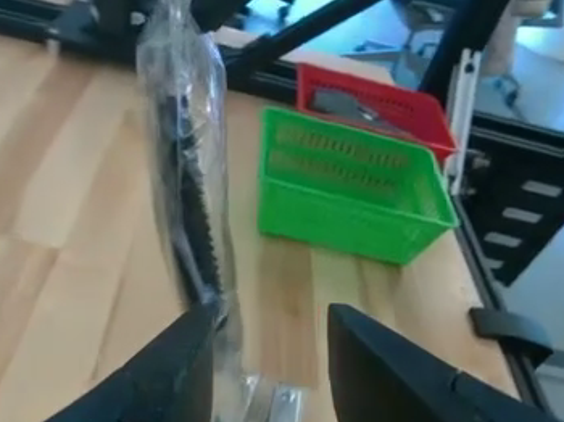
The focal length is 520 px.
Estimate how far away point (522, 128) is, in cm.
63.6
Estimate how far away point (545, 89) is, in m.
3.46
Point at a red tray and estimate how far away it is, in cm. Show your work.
Position in the image: (408, 108)
Endpoints: (299, 76), (451, 138)
Size in the image = sqrt((451 - 299)^2 + (138 - 76)^2) = 164 px
Actual size: about 16.2 cm
Distance from the camera = focal length * actual size / size in the image = 520 * 16.2 / 164 = 51.4 cm
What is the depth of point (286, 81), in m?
0.59
